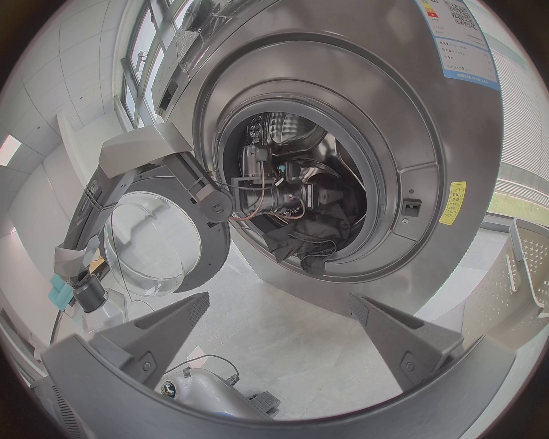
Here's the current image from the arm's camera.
Which is closest to the camera between the point at column 169, row 200 and the point at column 349, row 103?
Answer:
Looking at the point at column 169, row 200 and the point at column 349, row 103, the camera sits closer to the point at column 349, row 103.
Which is closest to the camera between the point at column 156, row 102 and the point at column 394, row 115?
Answer:
Looking at the point at column 156, row 102 and the point at column 394, row 115, the camera sits closer to the point at column 394, row 115.
Which is closest to the camera between the point at column 204, row 274 and the point at column 198, row 333?
Answer:
Looking at the point at column 204, row 274 and the point at column 198, row 333, the camera sits closer to the point at column 204, row 274.
Need depth of the point at column 165, row 235 from the camera.
Answer:
From where the picture was taken, the point at column 165, row 235 is about 0.293m away.
Please estimate how far the point at column 204, row 274 lies from the point at column 169, row 200.
Answer:
Straight-line distance, the point at column 204, row 274 to the point at column 169, row 200: 0.258m.
